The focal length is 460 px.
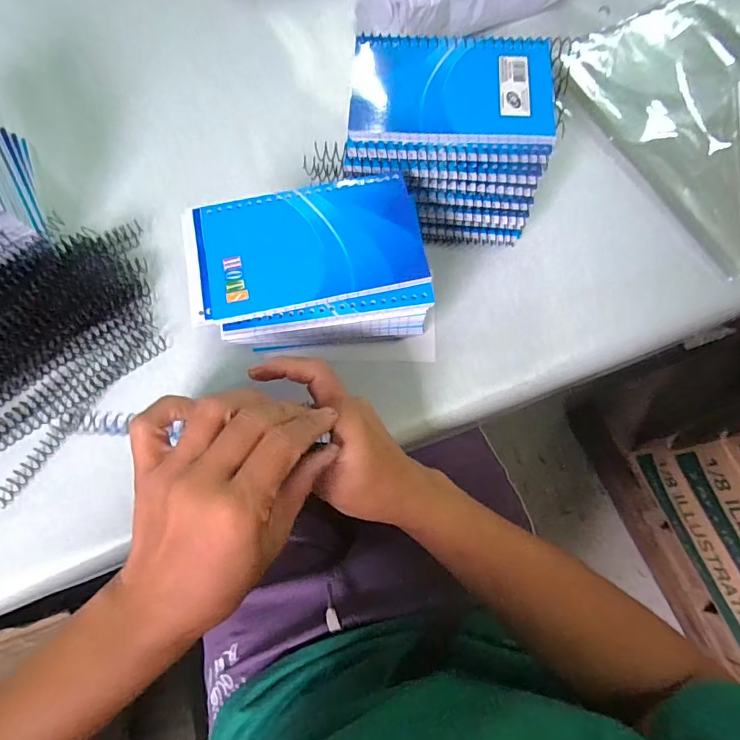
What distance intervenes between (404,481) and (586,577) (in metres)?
0.135

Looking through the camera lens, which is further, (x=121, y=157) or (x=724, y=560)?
(x=724, y=560)

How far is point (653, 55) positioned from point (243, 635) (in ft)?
2.103

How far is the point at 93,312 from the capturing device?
0.355 metres

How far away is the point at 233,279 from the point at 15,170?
25.9 centimetres

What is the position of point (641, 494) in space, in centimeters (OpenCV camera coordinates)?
(55.3, 25.3, 94.3)

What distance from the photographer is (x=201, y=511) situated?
0.201 metres

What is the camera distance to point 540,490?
1.125 m

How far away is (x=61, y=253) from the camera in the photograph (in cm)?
36.1

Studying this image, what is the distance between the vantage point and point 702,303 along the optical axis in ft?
1.177

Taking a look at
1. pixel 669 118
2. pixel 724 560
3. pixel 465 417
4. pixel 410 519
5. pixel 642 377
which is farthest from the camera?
pixel 642 377

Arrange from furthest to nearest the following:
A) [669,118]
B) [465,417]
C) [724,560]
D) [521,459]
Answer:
[521,459] > [724,560] > [669,118] > [465,417]

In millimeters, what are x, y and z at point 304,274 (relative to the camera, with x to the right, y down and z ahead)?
(-40, -58, 279)

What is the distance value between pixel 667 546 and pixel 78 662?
3.438ft

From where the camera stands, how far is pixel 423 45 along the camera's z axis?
314 mm

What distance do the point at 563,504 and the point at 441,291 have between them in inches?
36.39

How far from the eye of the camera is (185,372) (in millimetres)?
353

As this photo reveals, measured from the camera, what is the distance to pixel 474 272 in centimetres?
37.0

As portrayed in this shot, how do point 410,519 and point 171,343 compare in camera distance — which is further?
point 171,343

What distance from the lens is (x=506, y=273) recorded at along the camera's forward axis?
36.9 centimetres

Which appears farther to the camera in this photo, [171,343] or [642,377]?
[642,377]

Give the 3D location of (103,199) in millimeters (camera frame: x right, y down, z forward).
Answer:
(-226, -145, 392)

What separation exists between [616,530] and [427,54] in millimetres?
1097
